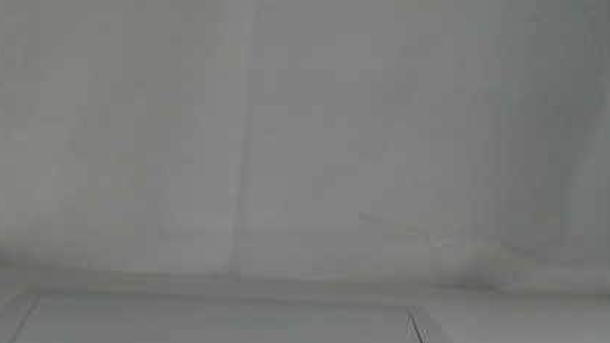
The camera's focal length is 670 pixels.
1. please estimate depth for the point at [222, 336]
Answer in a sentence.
Measured from the camera, the point at [222, 336] is 492mm away.
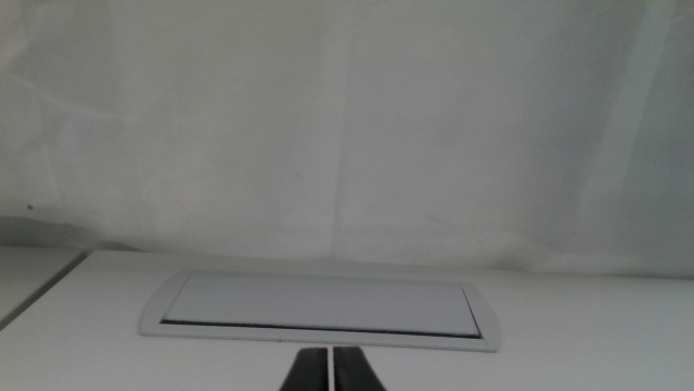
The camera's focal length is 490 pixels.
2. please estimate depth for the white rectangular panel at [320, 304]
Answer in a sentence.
Measured from the camera, the white rectangular panel at [320, 304] is 498mm away.
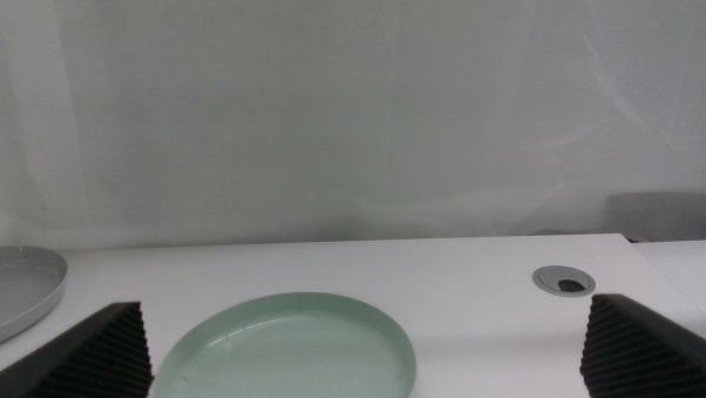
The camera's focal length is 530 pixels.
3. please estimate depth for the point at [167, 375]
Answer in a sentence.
Measured from the camera, the point at [167, 375] is 389mm away.
